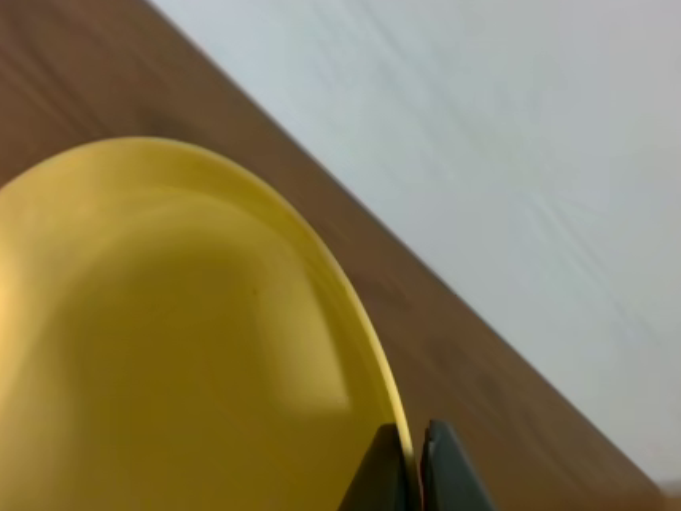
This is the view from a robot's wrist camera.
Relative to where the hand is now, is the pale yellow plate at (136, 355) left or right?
left
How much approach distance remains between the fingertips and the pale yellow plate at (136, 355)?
about 0.042 metres
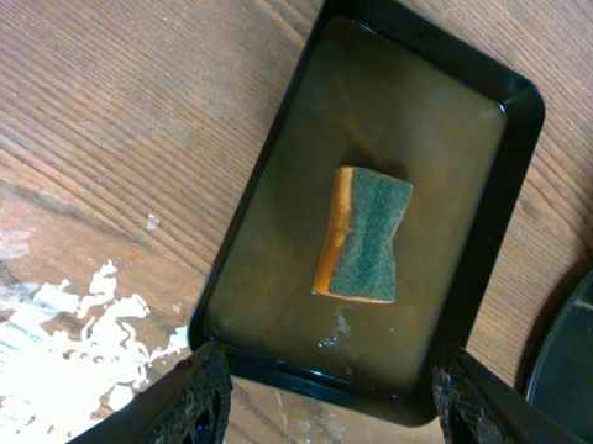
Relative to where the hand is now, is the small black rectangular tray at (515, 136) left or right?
right
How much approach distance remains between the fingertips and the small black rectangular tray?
about 0.249 metres
